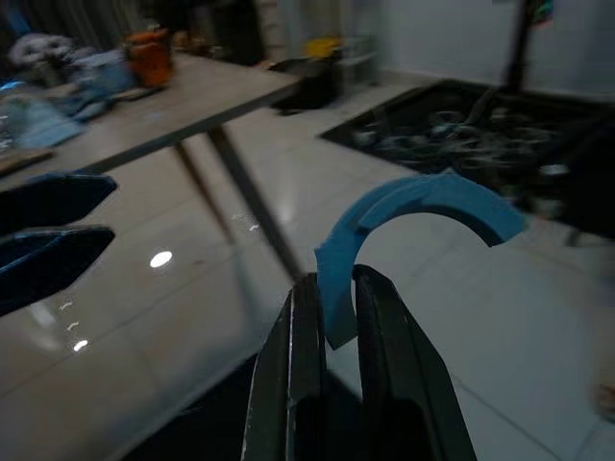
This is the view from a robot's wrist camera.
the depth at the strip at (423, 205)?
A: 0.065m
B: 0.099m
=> B
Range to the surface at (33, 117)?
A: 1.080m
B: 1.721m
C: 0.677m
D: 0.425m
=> C
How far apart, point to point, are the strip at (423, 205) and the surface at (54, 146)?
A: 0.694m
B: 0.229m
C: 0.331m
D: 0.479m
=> A
